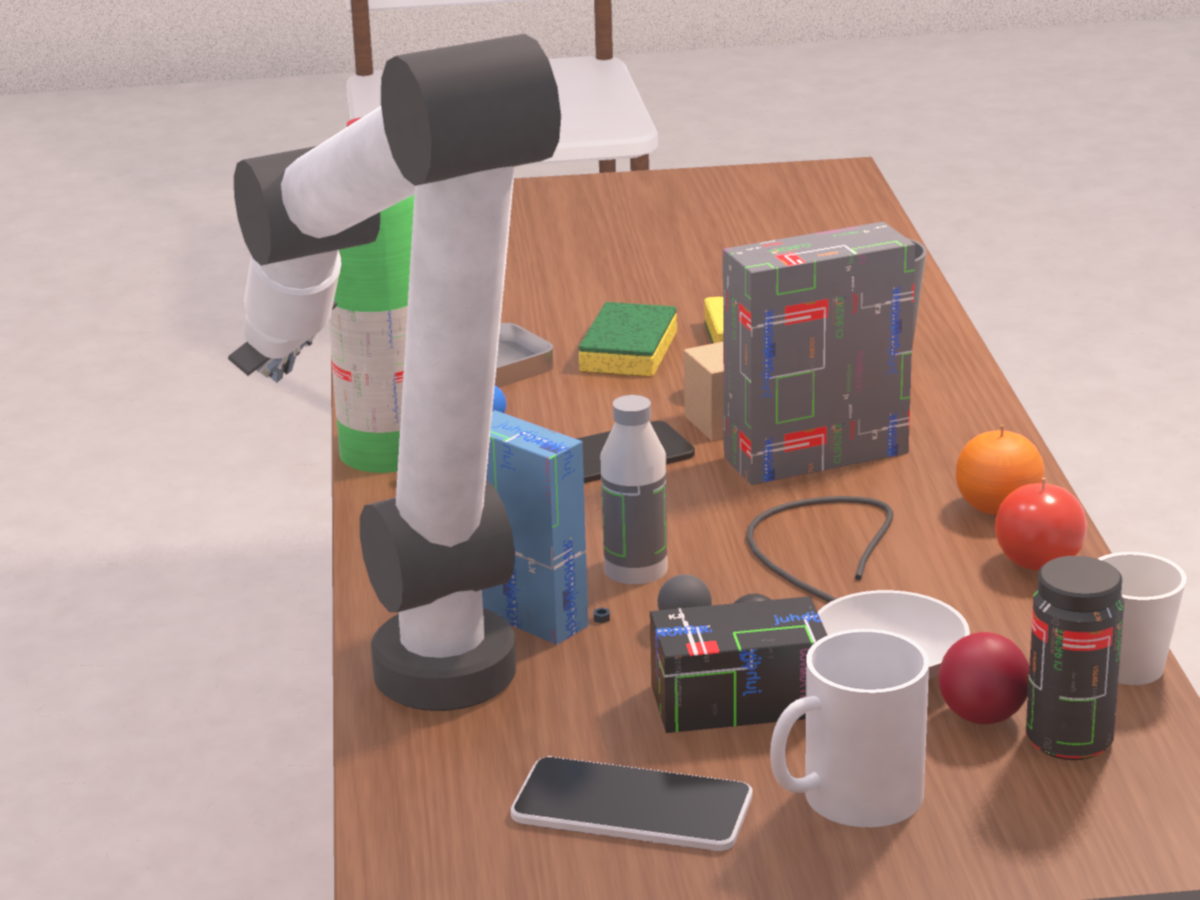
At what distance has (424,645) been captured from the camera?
181.5 centimetres

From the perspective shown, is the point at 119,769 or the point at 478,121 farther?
the point at 119,769

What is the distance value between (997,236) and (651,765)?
2800mm

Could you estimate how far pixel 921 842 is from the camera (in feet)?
5.417

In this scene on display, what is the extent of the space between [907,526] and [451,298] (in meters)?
0.585

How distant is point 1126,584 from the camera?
184.6cm

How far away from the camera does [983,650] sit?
174.9cm

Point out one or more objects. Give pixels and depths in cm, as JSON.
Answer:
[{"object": "mug", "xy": [860, 728], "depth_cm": 163.4}, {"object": "jar", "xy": [1074, 657], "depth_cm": 169.1}]

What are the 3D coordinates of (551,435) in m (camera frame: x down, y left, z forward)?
(-0.011, 0.037, 1.859)

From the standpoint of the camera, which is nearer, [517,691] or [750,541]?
[517,691]

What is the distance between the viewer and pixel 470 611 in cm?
181.3

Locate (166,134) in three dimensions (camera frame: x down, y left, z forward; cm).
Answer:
(-64.9, 89.2, 503.1)

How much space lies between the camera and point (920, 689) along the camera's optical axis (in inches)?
64.56

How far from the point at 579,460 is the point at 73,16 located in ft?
12.108

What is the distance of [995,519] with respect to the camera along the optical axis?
198.1 centimetres

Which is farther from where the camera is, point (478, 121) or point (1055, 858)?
point (1055, 858)

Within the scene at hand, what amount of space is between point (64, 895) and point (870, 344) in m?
1.165

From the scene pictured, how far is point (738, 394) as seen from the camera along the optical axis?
6.954 ft
